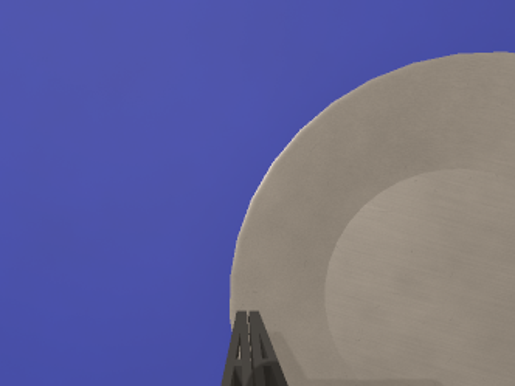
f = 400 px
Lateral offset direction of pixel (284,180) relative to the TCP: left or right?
Right.

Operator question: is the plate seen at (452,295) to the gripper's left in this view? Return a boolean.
False

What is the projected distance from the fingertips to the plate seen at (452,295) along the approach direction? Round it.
~4 cm.

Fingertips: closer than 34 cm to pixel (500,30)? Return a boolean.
True

